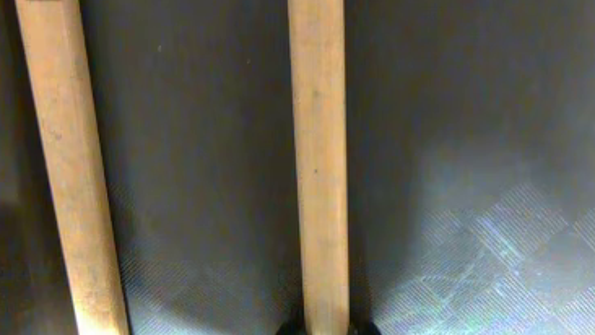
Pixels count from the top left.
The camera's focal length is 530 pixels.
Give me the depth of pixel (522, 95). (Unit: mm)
80mm.
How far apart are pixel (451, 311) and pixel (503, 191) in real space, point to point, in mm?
25mm.
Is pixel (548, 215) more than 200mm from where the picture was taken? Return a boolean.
False
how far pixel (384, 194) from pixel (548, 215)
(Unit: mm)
28mm.
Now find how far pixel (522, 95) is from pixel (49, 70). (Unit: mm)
71mm.
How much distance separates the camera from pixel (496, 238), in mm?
89mm.
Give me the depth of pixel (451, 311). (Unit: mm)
95mm.
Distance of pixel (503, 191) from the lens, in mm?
86mm.
